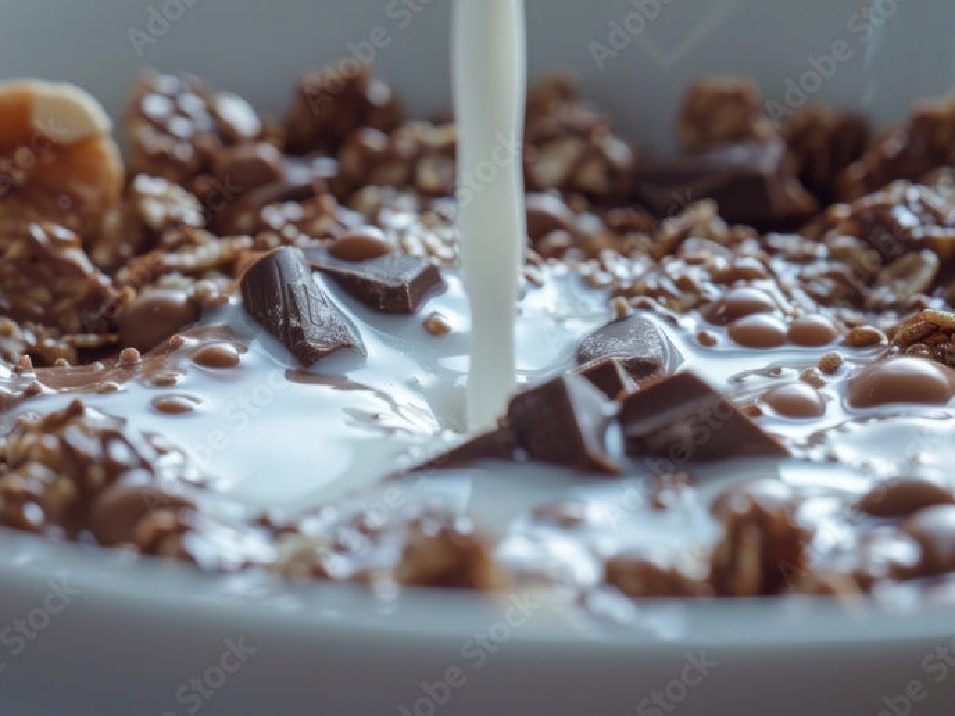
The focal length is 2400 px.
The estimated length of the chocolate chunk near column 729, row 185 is 0.021m.
